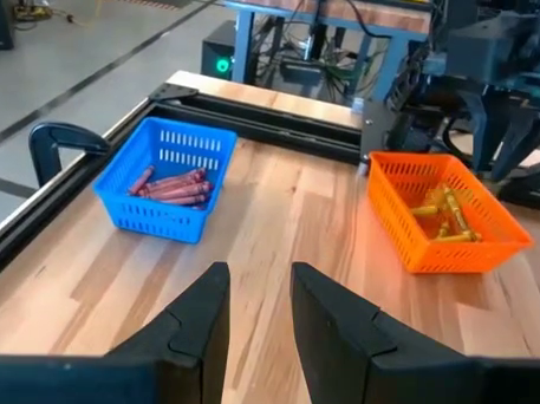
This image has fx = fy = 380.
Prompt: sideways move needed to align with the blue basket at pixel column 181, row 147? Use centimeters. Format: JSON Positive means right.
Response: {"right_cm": -7}

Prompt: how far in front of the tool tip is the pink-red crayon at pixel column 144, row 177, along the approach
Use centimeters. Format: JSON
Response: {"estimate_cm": 33}

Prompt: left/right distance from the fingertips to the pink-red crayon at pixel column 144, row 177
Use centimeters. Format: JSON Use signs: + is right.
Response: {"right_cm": -11}

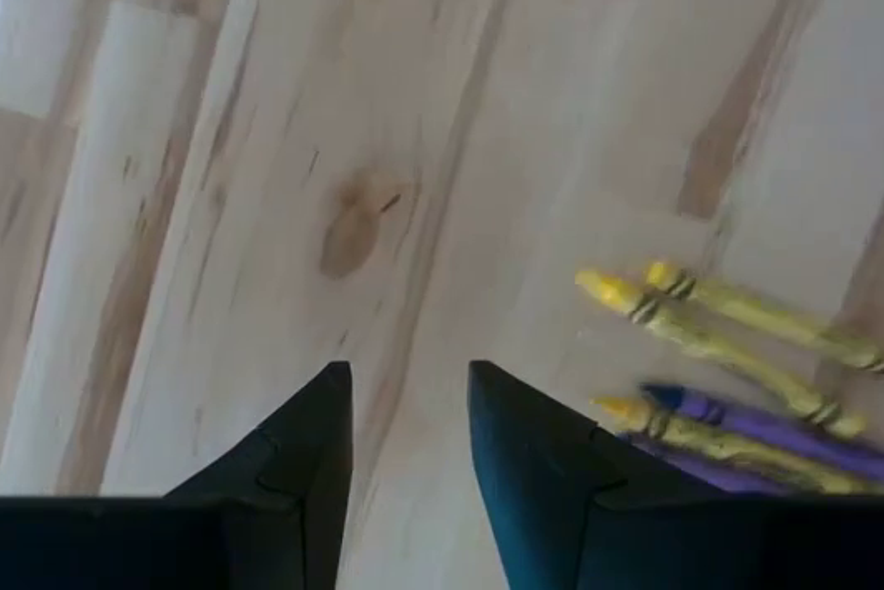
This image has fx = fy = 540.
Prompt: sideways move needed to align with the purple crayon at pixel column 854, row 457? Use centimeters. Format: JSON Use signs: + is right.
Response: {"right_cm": 14}

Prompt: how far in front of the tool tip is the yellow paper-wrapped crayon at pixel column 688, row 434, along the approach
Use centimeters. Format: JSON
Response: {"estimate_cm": 5}

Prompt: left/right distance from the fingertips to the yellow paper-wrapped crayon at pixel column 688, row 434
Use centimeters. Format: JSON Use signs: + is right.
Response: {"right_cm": 9}

